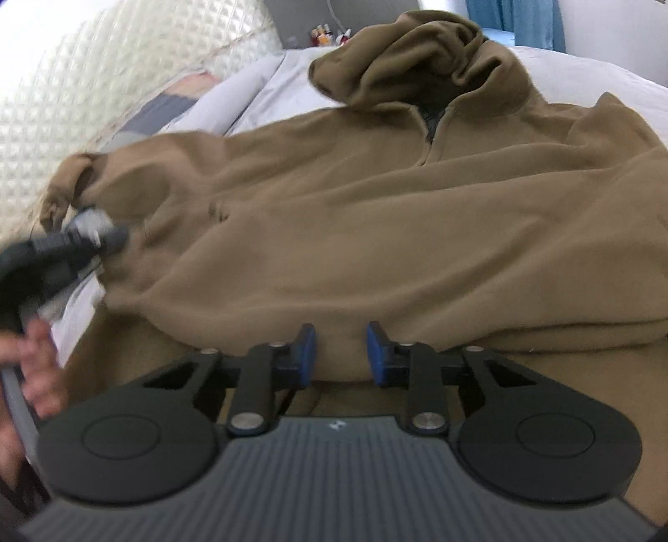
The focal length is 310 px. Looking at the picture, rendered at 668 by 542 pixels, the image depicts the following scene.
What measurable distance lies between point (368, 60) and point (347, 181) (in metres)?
0.18

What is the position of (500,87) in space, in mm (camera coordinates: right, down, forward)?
(180, -188, 271)

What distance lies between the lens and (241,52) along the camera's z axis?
84.4cm

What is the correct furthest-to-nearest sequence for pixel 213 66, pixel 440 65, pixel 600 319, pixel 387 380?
pixel 213 66 > pixel 440 65 > pixel 600 319 > pixel 387 380

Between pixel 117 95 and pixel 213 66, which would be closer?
pixel 117 95

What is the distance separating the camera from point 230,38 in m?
0.80

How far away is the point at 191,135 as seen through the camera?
0.42 m

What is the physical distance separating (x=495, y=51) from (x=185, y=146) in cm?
44.4

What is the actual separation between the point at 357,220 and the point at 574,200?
170 mm

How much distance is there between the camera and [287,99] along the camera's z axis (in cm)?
56.5

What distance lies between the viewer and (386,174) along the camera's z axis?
268 millimetres

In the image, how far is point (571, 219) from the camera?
0.17 meters

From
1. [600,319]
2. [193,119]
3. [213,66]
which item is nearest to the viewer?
[600,319]

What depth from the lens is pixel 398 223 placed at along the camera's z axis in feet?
0.74

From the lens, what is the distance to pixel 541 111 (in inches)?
11.32

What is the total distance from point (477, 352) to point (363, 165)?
0.26m

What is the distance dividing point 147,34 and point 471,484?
3.464ft

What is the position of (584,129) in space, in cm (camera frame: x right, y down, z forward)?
(24.8, -12.9, 21.7)

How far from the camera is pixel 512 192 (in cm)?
20.1

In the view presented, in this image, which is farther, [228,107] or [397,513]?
[228,107]

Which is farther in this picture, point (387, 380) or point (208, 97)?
point (208, 97)

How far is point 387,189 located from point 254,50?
3.179 feet

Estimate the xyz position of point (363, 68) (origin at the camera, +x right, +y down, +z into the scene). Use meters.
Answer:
(0.033, -0.241, 0.340)
